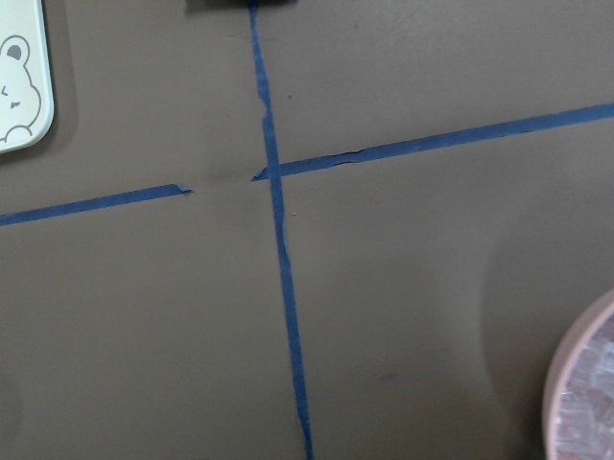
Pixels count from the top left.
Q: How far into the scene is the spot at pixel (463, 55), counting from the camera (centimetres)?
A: 33.0 cm.
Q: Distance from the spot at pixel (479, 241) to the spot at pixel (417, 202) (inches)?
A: 2.1 in.
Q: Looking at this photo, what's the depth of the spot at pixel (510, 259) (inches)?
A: 12.6 in.
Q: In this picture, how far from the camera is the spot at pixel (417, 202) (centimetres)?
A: 33.6 cm.
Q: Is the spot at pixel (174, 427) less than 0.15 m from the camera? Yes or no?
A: No.
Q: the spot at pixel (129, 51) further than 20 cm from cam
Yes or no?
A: Yes.
